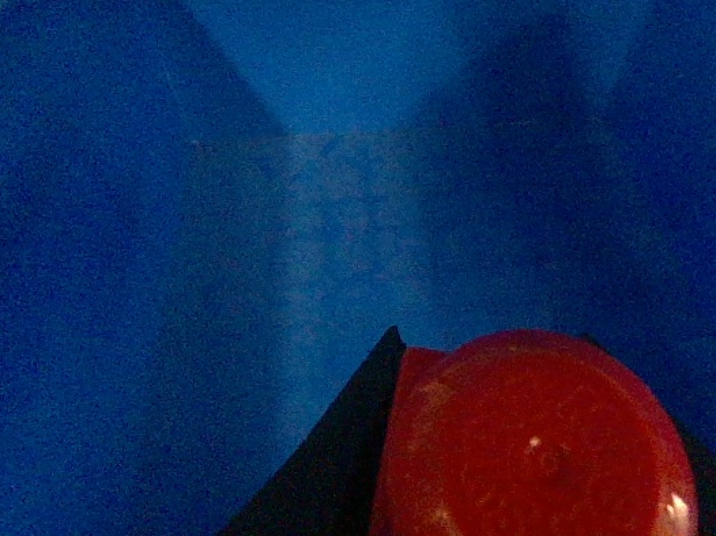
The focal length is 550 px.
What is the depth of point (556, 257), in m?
0.353
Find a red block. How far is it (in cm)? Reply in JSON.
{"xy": [538, 434], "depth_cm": 6.2}
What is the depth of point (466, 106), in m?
0.403
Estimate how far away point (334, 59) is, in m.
0.357
